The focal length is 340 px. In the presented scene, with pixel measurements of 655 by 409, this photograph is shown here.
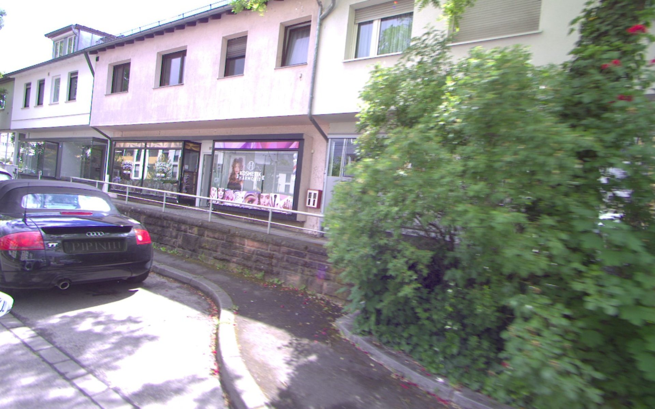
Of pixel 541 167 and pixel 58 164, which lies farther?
pixel 58 164

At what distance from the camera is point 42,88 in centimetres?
1859

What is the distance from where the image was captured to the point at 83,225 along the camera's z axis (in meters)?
3.94

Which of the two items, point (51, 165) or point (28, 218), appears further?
point (51, 165)

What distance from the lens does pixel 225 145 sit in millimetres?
11152

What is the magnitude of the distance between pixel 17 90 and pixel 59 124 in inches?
251

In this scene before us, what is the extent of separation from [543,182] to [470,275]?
3.31 ft

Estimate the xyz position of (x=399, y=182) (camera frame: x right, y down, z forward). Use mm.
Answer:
(455, -193, 2169)

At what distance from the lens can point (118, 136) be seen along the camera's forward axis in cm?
1544

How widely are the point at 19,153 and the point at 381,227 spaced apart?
2771 cm

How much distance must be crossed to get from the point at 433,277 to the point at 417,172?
233 centimetres

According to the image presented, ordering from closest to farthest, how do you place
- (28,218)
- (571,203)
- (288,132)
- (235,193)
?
1. (571,203)
2. (28,218)
3. (288,132)
4. (235,193)

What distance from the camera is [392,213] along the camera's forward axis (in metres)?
2.85

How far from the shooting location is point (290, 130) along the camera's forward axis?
404 inches

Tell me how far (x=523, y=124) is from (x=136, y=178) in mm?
15396

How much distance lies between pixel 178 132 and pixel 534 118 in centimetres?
1342

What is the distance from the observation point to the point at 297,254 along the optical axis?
16.5 ft

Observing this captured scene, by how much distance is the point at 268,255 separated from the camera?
211 inches

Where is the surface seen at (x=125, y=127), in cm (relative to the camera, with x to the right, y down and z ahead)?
(-843, -341, 1395)

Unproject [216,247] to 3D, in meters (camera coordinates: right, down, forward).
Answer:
(-2.00, 0.59, 5.99)

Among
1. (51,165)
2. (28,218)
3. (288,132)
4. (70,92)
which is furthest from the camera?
(51,165)

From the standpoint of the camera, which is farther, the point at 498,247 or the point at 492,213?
the point at 492,213

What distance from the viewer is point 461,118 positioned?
230cm
